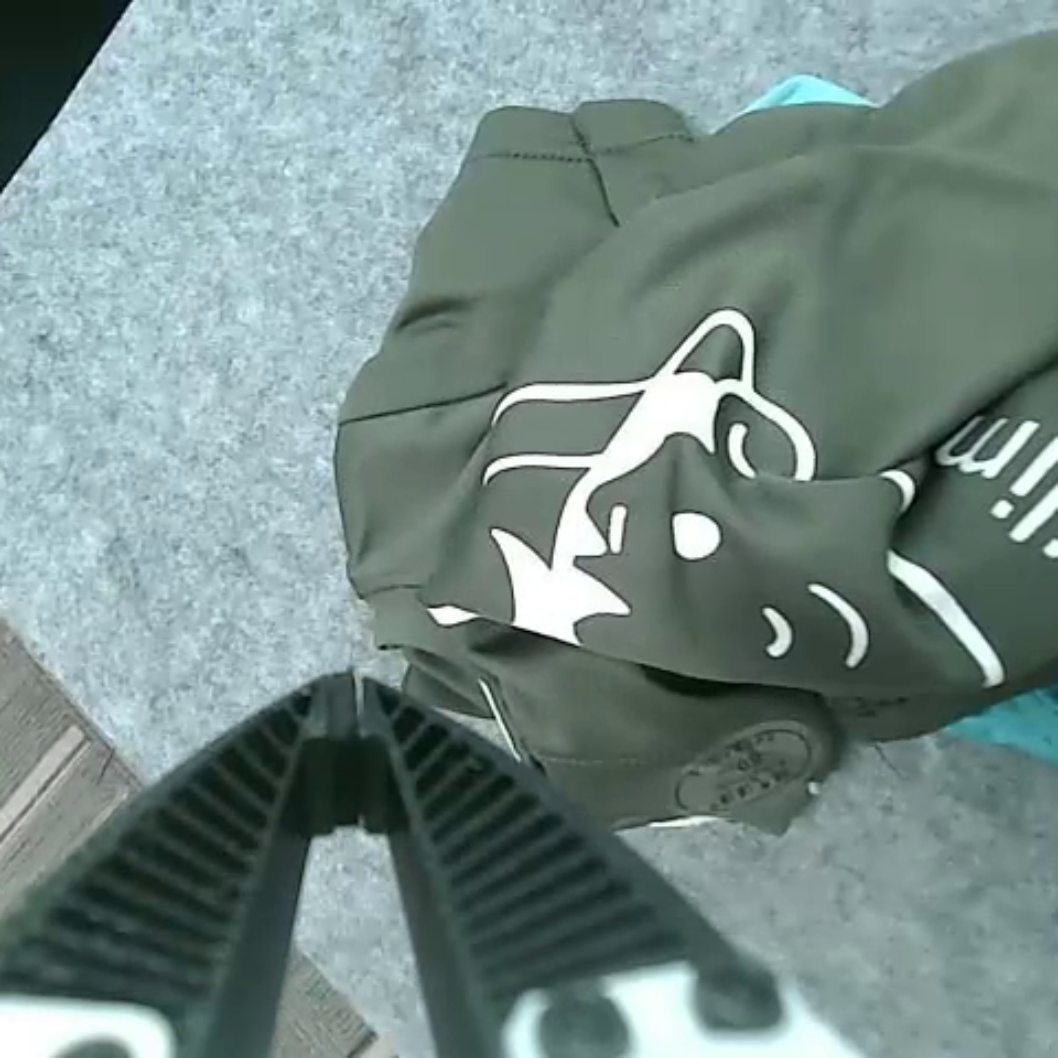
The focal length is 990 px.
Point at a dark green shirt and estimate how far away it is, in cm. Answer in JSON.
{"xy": [748, 486], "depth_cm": 18.8}
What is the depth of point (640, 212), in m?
0.23
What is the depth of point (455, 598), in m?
0.23
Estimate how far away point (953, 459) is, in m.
0.19
